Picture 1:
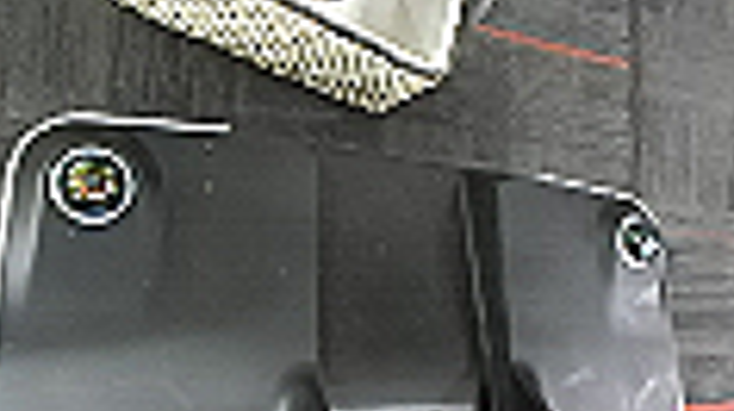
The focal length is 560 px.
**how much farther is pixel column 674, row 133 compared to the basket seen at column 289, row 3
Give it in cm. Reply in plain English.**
How much farther pixel column 674, row 133 is than the basket seen at column 289, row 3 from the camera: 52.3 cm.

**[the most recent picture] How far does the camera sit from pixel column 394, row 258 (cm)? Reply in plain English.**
In camera coordinates, pixel column 394, row 258 has a depth of 53.2 cm.

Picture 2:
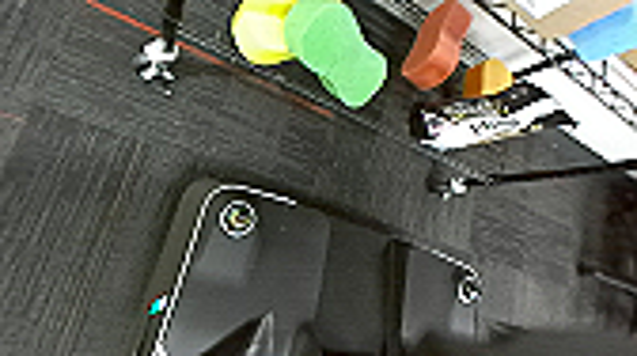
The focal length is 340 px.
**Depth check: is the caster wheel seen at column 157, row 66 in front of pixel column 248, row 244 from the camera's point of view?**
nope

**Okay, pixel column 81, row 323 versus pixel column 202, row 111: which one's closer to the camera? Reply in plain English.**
In this photo, of pixel column 81, row 323 and pixel column 202, row 111, the one closer to the camera is pixel column 81, row 323.

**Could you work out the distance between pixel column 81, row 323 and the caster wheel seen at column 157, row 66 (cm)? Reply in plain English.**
The distance from pixel column 81, row 323 to the caster wheel seen at column 157, row 66 is 52.4 cm.

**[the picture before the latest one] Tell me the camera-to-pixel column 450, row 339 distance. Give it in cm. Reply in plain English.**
The camera sees pixel column 450, row 339 at a depth of 53.2 cm.

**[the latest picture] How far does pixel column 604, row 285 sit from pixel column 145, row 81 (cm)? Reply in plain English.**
The vector from pixel column 145, row 81 to pixel column 604, row 285 has a length of 209.2 cm.

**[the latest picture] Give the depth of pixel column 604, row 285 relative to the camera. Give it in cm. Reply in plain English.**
The depth of pixel column 604, row 285 is 162.0 cm.

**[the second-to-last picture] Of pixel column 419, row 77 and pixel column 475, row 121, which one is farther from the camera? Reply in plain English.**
Between pixel column 475, row 121 and pixel column 419, row 77, the greater distance from the camera belongs to pixel column 475, row 121.

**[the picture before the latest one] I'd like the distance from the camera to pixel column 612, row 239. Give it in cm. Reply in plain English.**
The depth of pixel column 612, row 239 is 62.1 cm.

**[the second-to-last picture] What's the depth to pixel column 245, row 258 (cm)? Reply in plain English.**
Seen from the camera, pixel column 245, row 258 lies at a depth of 43.3 cm.

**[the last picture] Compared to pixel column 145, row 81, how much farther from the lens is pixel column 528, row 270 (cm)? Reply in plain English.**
Compared with pixel column 145, row 81, pixel column 528, row 270 is farther from the lens by 62.1 cm.

